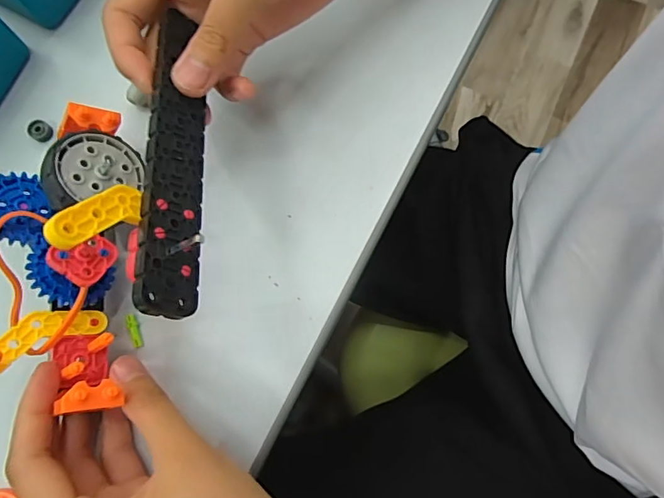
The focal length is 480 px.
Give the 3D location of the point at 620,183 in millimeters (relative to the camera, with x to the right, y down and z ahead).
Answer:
(156, -35, 259)

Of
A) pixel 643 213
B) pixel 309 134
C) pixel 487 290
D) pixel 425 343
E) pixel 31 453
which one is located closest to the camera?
pixel 31 453

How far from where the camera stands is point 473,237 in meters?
0.430

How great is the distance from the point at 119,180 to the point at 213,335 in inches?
3.81

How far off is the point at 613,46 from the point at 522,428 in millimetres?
938

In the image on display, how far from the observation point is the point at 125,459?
24.4 cm

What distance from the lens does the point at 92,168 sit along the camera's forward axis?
242mm

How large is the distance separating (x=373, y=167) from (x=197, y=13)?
12.4cm

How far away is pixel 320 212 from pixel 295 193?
19mm

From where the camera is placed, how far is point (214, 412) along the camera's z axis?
25.9cm

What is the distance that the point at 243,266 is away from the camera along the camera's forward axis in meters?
0.276

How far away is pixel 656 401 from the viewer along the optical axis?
0.788 ft

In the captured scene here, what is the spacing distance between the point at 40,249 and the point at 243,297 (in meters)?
0.104

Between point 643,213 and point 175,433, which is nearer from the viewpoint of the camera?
point 175,433

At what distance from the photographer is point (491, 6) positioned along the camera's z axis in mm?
307

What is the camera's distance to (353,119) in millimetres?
290

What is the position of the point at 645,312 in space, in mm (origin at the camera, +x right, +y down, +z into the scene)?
(160, 33, 245)

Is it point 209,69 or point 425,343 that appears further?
point 425,343

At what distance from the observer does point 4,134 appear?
28.9 cm

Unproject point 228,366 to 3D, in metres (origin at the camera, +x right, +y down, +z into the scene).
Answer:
(-0.057, 0.065, 0.265)

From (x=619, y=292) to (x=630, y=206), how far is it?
4.9 centimetres

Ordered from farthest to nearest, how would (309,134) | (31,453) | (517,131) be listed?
(517,131), (309,134), (31,453)

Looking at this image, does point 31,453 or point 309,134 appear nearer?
point 31,453
